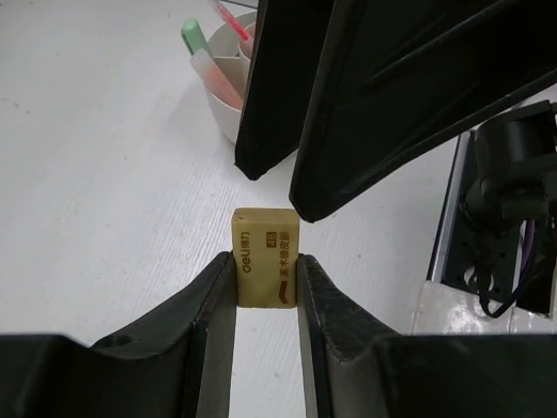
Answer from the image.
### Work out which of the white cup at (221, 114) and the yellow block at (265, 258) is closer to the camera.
the yellow block

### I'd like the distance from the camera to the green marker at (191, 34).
40.6 cm

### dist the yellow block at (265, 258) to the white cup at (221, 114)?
34.0 cm

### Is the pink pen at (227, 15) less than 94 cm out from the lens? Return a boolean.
true

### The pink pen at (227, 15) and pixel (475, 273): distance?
35.9 cm

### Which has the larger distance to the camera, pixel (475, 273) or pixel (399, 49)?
pixel (475, 273)

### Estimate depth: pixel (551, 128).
33.7 cm

